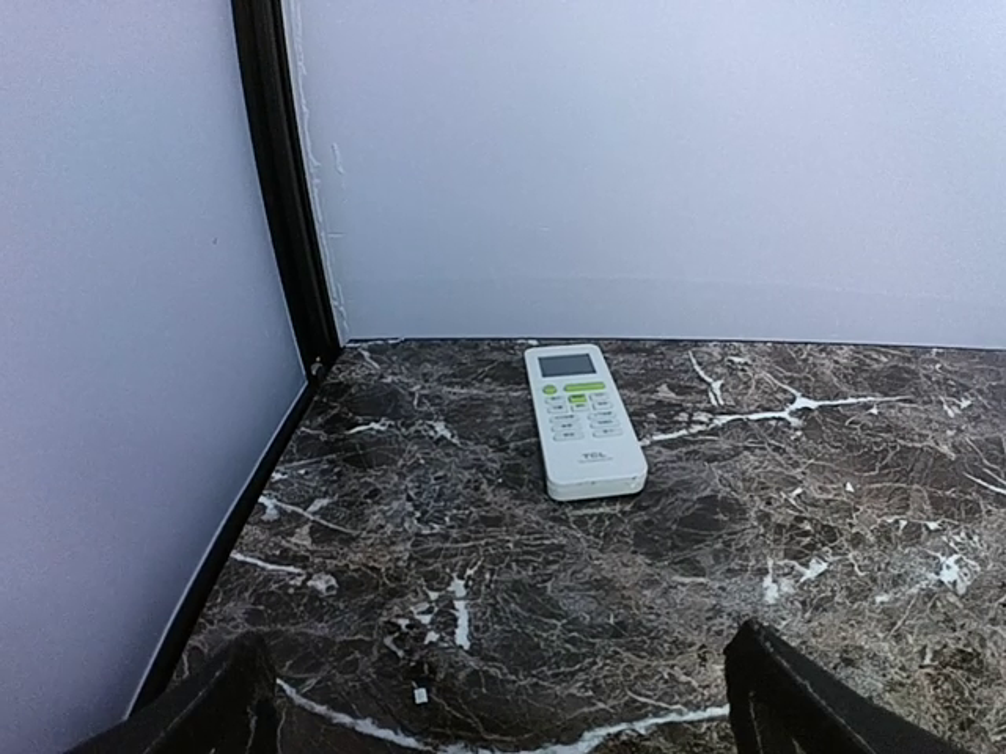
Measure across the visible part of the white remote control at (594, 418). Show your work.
Actual span ≈ 5.5 cm
Edges: (538, 428), (626, 413)
Apparent span = √((626 - 538)² + (428 - 413)²) = 89 px
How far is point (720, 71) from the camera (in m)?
0.330
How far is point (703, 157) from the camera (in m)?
0.368
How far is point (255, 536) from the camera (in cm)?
27.3
